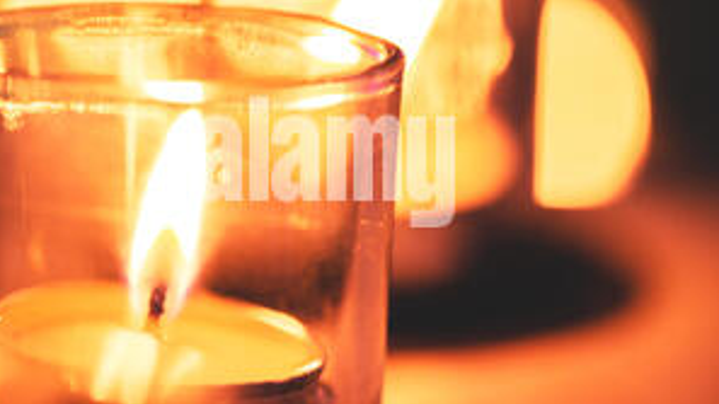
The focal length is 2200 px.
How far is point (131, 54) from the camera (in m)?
0.274
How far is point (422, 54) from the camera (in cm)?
34.3
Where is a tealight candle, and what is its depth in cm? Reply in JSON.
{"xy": [160, 347], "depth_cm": 25.1}
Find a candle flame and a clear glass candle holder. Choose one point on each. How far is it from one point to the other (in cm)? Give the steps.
Candle flame: pixel (170, 221), depth ≈ 25.1 cm
Clear glass candle holder: pixel (165, 257), depth ≈ 25.1 cm
Offset in the image plane ≈ 0.4 cm
Depth offset = 25.1 − 25.1 = 0.0 cm
Distance = √(offset in the image plane² + depth offset²) = √(0.4² + 0.0²) = 0.4 cm
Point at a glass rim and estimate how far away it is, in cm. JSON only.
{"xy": [100, 90], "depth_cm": 23.9}
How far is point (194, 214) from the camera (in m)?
0.253
